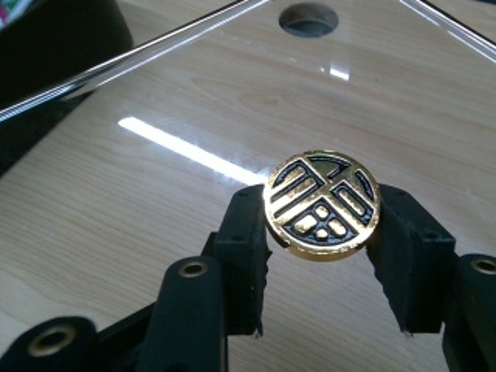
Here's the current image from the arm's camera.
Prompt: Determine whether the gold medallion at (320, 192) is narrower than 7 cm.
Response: Yes

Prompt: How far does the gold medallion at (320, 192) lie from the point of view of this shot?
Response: The camera is 9.0 cm from the gold medallion at (320, 192).

